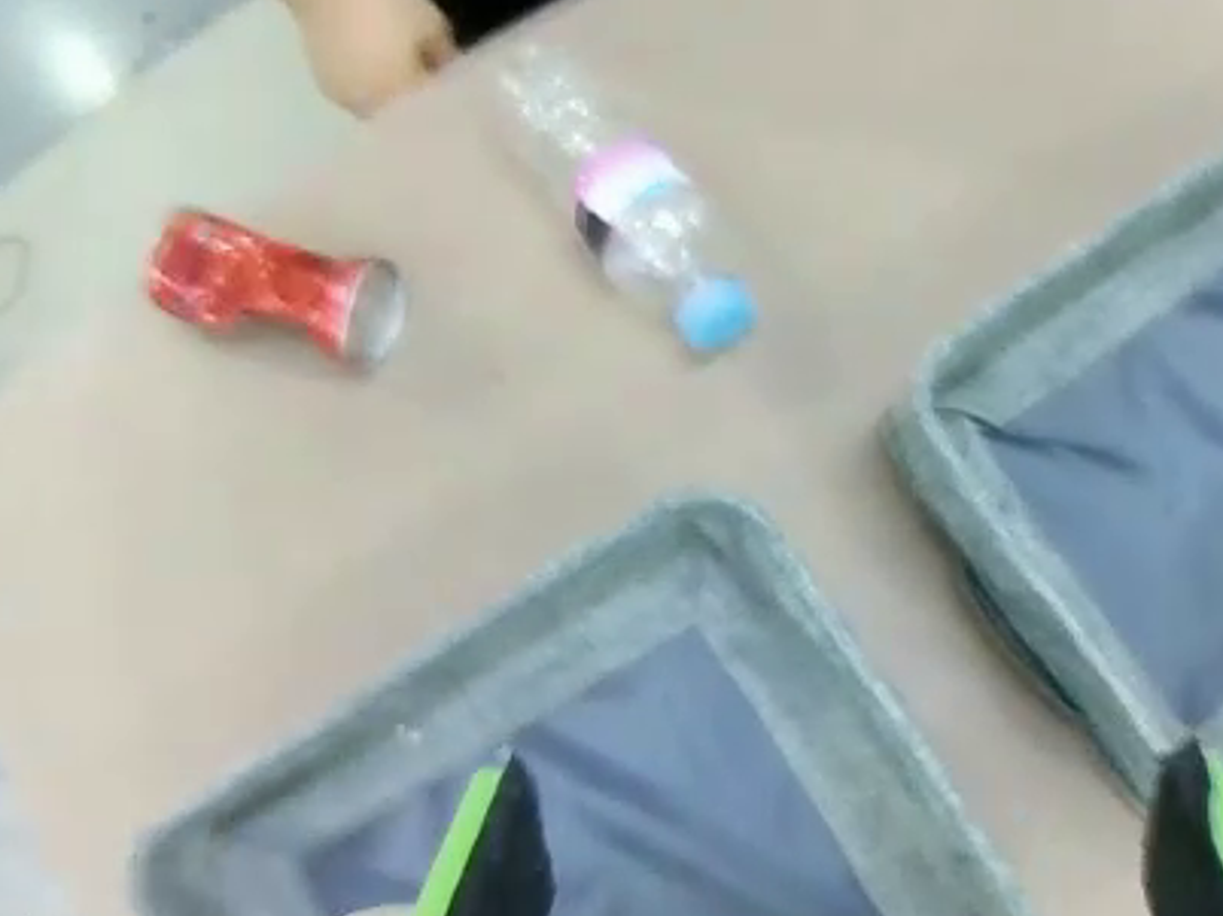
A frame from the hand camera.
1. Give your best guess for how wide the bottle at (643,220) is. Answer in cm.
5.1 centimeters, roughly.
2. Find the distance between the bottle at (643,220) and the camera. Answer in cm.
Roughly 45.2 centimeters.
